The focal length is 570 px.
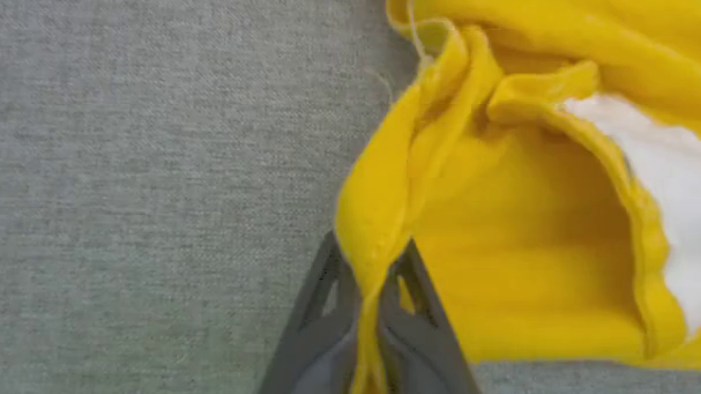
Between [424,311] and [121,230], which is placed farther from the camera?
[121,230]

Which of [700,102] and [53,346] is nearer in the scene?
[53,346]

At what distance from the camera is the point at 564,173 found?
0.451 feet

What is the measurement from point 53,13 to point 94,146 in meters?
0.039

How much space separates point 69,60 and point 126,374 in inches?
3.05

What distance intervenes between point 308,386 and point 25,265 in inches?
3.36

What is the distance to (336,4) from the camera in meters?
0.155

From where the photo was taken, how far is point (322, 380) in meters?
0.072

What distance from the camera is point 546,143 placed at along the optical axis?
138 mm

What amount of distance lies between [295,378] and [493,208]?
79 mm

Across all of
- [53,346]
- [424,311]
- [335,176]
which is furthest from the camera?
[335,176]

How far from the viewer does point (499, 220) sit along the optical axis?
0.445 ft

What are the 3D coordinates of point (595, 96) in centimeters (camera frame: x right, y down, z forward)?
(6.5, -2.7, 14.9)

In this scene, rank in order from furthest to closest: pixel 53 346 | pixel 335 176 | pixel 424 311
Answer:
pixel 335 176, pixel 53 346, pixel 424 311

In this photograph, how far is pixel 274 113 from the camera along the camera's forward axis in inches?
5.59

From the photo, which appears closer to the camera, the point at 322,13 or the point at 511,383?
the point at 511,383

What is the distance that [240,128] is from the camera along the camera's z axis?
0.140m

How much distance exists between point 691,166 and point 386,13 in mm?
87

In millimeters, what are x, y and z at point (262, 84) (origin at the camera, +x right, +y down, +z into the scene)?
(-23, -29, 144)

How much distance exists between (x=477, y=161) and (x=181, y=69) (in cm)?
7.7

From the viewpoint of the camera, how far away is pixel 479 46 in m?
0.135

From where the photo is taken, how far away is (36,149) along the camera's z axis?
0.428 feet

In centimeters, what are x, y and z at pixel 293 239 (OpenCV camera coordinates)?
(-1.4, 1.0, 13.4)
